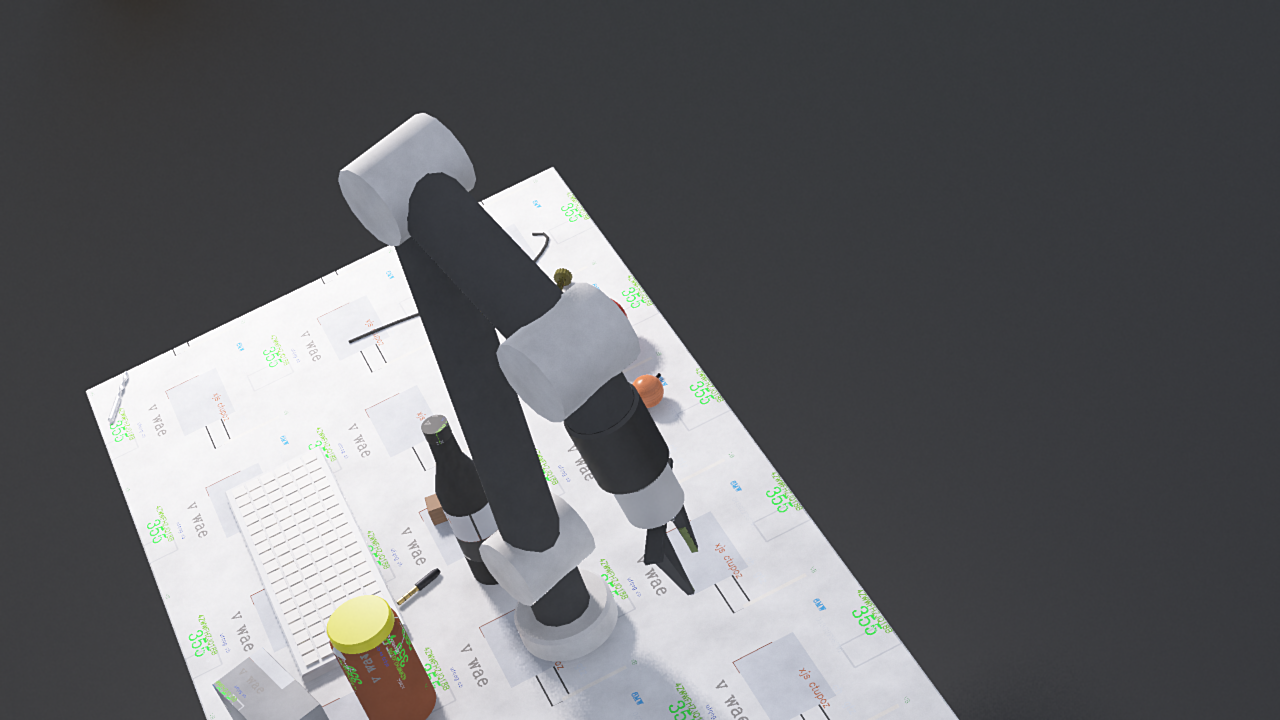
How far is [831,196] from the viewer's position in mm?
4519

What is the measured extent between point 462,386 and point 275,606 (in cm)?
56.7

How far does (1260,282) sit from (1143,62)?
69.1 centimetres

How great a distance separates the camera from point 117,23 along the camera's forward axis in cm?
573.4

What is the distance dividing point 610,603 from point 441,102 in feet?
8.755

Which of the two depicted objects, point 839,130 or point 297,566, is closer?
point 297,566

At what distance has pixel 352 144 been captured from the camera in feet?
16.672

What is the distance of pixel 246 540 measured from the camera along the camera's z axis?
286.0cm

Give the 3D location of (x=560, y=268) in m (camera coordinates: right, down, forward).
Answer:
(-0.102, -0.118, 3.069)

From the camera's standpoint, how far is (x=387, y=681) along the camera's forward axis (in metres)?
2.524

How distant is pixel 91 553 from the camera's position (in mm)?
4329

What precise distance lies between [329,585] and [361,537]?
0.258ft

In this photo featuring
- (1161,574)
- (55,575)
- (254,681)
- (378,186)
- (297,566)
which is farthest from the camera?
(55,575)

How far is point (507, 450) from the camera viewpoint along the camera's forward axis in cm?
239.5

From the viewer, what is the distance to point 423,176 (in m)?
2.132

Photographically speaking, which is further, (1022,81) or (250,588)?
(1022,81)

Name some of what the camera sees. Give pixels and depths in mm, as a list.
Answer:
- plug (420, 585): 2732 mm

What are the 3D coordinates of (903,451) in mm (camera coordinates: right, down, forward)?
(439, 153, 3970)
